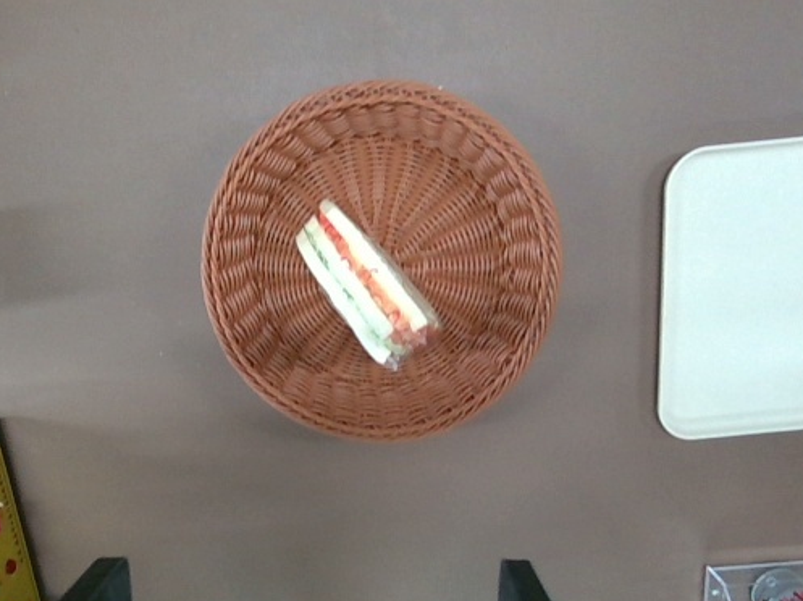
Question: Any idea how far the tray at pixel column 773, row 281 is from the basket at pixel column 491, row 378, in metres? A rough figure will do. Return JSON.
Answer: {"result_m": 0.27}

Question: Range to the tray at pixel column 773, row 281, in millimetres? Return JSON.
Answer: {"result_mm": 560}

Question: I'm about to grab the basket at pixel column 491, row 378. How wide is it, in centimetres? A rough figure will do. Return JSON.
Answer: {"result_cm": 29}

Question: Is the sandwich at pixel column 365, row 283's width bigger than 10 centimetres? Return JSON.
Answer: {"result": false}

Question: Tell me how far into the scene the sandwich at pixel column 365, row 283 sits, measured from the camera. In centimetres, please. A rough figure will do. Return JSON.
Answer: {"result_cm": 47}

